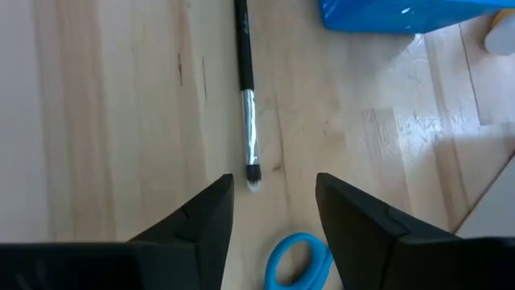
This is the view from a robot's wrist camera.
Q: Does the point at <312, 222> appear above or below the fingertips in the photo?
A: Below.
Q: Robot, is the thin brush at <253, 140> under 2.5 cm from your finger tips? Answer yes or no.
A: No.
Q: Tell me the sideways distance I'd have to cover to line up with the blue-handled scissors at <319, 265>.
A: 2.4 cm to the right.
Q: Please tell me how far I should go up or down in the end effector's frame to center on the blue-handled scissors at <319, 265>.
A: 5.7 cm down.
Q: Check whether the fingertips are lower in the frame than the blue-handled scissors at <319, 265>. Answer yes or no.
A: No.
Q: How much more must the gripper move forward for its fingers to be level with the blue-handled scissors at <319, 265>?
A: 1.5 cm.
